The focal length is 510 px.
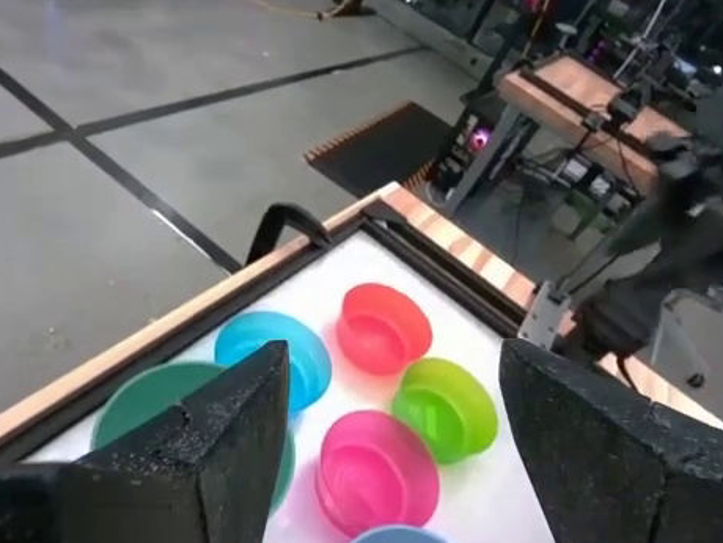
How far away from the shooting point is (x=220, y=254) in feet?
5.975

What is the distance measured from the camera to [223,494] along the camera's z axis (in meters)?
0.066

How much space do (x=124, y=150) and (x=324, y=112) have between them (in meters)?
1.367

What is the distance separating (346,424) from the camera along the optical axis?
498 mm

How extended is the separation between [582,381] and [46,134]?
2.204 metres

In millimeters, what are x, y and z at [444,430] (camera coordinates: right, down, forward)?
(93, 179, 575)

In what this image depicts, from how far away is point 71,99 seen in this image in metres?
2.116

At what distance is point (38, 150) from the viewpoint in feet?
5.589

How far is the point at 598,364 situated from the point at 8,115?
6.752 feet

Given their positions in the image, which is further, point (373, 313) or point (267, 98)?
point (267, 98)

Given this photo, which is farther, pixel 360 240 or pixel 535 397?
pixel 360 240

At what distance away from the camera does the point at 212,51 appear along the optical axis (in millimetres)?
3063

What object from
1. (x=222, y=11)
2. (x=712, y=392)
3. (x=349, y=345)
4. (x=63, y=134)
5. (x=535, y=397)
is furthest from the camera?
(x=222, y=11)

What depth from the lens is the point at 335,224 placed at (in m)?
0.763

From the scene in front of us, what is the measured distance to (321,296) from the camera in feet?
2.181

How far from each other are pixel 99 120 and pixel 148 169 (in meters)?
0.347

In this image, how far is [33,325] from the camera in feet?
4.056

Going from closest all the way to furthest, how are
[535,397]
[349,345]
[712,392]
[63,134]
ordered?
[535,397] < [349,345] < [63,134] < [712,392]

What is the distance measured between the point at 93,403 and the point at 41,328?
0.983 m

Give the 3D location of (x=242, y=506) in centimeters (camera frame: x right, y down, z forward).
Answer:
(-1.7, 3.4, 7.4)

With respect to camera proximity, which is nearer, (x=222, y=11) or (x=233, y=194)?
(x=233, y=194)

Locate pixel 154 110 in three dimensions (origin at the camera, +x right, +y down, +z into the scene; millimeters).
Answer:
(-956, -740, 2320)

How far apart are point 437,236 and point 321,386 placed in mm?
456
